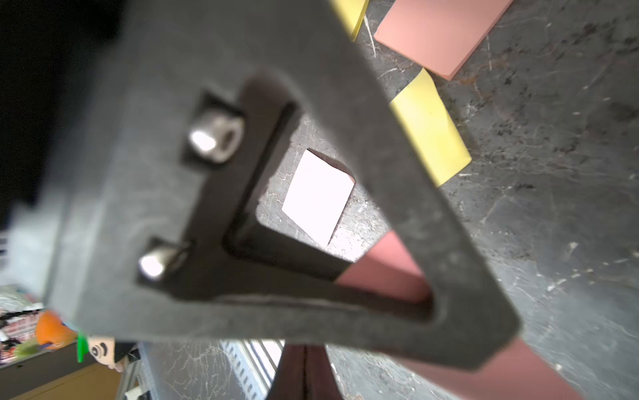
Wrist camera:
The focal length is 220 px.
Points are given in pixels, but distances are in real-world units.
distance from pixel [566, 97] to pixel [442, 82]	6.9 cm
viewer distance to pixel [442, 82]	17.2 cm
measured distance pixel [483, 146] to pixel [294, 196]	17.8 cm
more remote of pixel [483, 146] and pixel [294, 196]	pixel [294, 196]
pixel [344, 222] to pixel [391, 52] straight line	14.8 cm
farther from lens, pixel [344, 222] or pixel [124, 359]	pixel [124, 359]
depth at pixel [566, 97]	13.3 cm
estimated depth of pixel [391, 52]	19.5 cm
